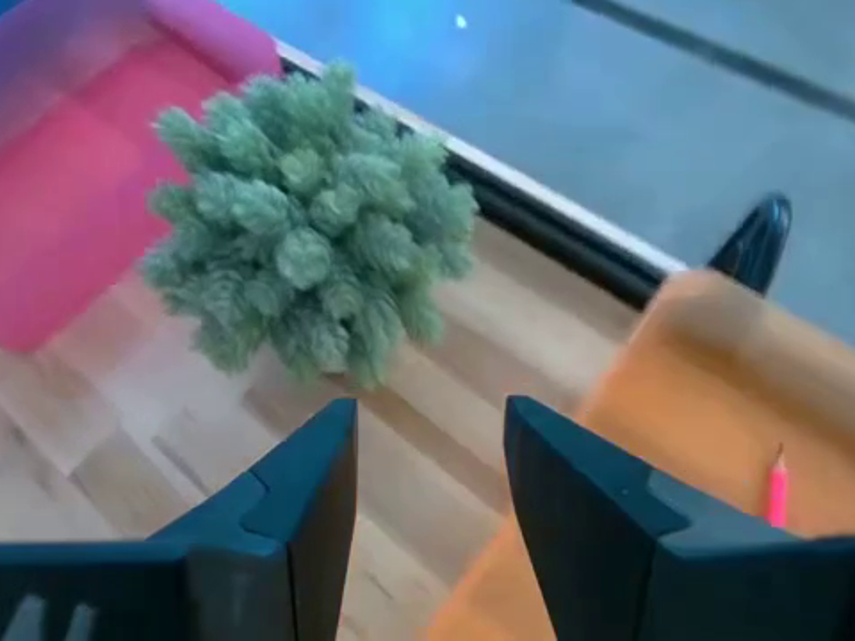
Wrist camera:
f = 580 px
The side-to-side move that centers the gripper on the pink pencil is 185 millimetres to the right.
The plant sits 134 millimetres from the gripper's fingertips.
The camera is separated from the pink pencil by 285 millimetres.
